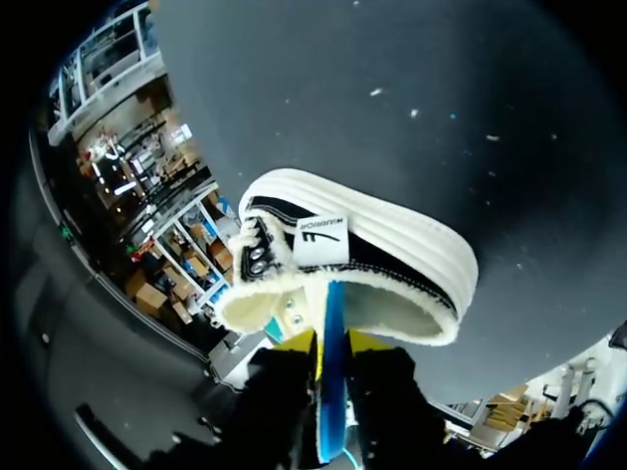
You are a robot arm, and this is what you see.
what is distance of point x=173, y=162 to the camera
It's 347cm away.
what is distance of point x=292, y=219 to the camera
It's 16cm away.
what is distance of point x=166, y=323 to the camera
It's 290cm away.
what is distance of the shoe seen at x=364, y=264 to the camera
It's 11cm away.
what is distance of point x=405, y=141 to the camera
It's 10cm away.
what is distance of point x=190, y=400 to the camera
It's 248cm away.
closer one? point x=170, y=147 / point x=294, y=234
The nearer one is point x=294, y=234.
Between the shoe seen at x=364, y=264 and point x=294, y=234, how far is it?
I'd say 6cm.
